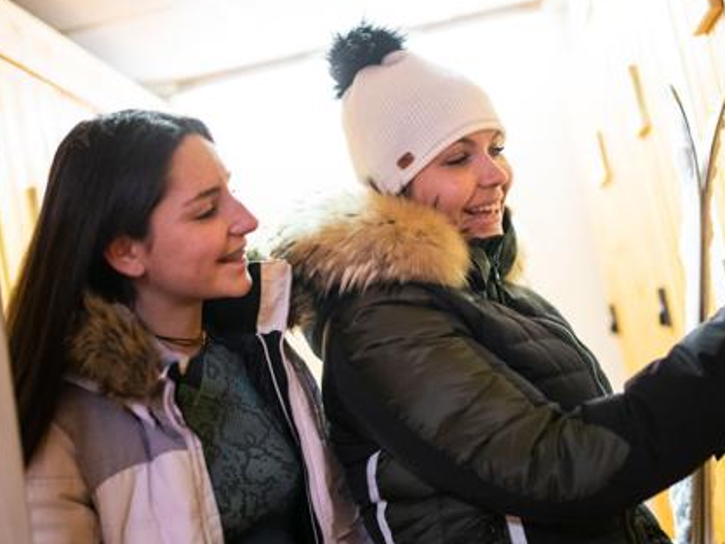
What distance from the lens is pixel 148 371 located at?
1172mm

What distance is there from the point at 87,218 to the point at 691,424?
84cm

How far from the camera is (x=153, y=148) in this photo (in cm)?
127

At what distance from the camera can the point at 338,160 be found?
181 inches

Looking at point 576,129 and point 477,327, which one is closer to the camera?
point 477,327

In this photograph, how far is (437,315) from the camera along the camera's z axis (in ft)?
3.57

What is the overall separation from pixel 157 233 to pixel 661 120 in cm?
150

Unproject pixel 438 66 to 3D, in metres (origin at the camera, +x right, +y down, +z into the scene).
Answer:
(0.13, -0.35, 1.49)

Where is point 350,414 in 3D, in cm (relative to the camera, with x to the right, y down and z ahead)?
(-2, 19, 118)

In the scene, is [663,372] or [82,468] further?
[82,468]

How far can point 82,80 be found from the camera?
370 centimetres

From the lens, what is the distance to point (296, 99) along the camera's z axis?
14.9 feet

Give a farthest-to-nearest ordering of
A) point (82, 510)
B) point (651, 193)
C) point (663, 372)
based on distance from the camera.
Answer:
1. point (651, 193)
2. point (82, 510)
3. point (663, 372)

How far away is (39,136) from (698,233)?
2667 millimetres

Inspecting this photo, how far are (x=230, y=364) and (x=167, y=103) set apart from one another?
344 cm

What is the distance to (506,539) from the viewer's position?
3.47ft

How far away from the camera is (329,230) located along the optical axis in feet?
4.01

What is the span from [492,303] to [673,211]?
129cm

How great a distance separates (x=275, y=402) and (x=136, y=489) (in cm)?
26

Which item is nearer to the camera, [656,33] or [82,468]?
[82,468]

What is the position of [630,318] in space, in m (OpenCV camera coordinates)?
(1.11, 0.19, 3.59)

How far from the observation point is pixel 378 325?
1093 millimetres

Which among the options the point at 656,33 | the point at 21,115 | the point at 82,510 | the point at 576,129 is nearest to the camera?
the point at 82,510
